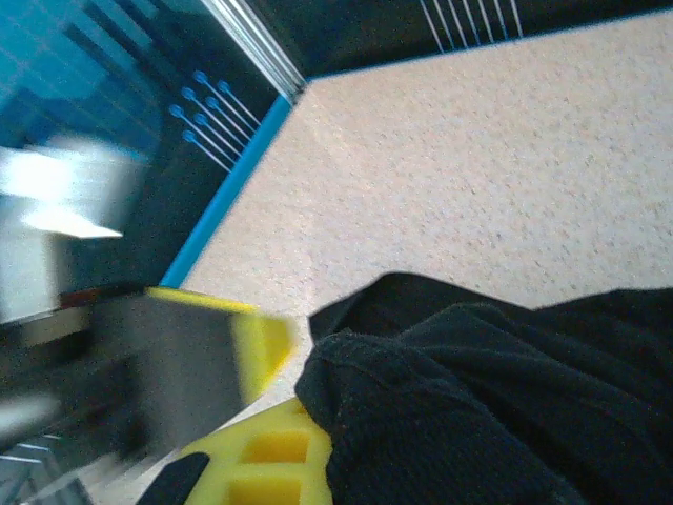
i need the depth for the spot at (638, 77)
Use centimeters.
37.2cm

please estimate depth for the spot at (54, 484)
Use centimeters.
54.5cm

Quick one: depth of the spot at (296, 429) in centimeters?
7.2cm

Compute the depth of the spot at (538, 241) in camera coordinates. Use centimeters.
34.7cm

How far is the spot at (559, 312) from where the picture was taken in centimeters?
28.3cm

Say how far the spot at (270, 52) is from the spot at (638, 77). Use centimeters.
57.2cm

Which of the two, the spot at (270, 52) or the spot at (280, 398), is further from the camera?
the spot at (270, 52)

